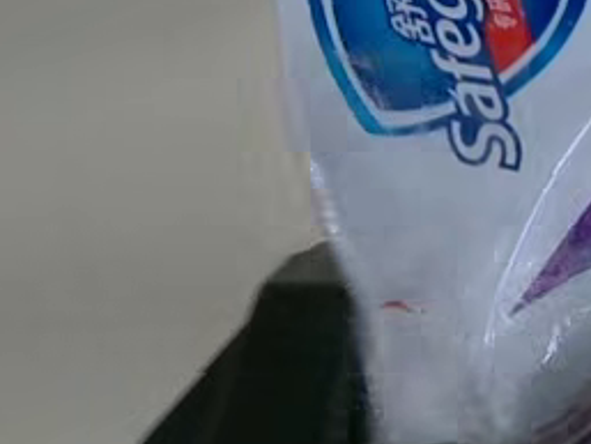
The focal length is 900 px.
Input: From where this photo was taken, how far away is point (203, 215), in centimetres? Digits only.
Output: 12.1
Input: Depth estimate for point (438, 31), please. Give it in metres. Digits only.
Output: 0.088
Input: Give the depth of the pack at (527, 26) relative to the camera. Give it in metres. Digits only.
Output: 0.088
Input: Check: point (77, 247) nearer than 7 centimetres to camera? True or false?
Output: false
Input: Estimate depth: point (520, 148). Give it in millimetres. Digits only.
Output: 83
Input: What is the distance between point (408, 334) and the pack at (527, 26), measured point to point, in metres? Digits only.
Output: 0.034
